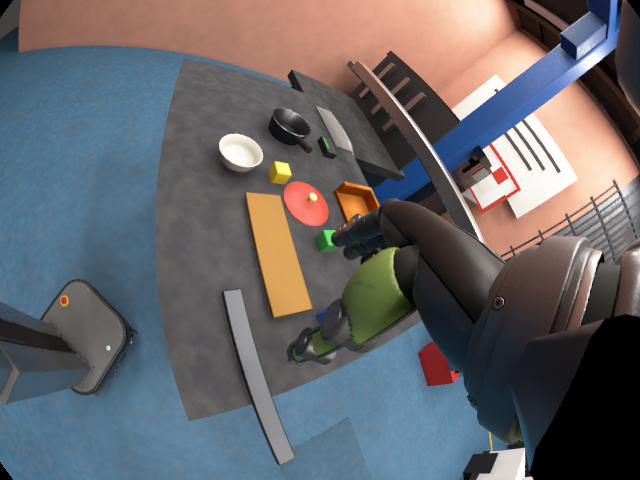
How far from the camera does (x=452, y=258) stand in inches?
2.64

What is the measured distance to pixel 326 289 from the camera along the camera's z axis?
0.565m

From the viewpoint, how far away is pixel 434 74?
3.407m

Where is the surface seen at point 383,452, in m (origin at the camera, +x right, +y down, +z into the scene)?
(0.504, 1.688, 1.274)

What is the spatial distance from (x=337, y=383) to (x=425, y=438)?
1.333m

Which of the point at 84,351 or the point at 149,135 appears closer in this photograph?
the point at 84,351

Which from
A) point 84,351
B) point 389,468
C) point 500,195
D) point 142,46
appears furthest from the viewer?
point 500,195

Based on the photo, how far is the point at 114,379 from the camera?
677 millimetres

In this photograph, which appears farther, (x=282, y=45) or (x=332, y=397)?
(x=282, y=45)

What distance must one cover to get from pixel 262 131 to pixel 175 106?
299mm

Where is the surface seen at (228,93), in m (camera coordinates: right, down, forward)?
(-0.332, -0.531, 0.692)

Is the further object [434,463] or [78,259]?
[434,463]

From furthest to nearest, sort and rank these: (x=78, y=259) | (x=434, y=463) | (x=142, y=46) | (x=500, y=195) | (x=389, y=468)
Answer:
(x=500, y=195) > (x=142, y=46) > (x=434, y=463) > (x=389, y=468) > (x=78, y=259)

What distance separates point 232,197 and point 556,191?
4.354m

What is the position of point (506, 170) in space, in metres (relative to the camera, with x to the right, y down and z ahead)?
(3.125, -1.165, 2.943)

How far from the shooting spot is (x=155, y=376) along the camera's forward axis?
823 mm

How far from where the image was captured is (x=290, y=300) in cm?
47.6

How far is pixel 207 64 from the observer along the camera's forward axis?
70.6cm

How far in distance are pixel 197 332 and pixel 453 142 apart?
2376mm

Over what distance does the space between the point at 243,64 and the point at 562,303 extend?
12.142 feet

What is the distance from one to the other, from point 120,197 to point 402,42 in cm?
422.9

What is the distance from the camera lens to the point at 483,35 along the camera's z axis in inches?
95.68

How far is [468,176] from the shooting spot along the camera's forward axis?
2687mm
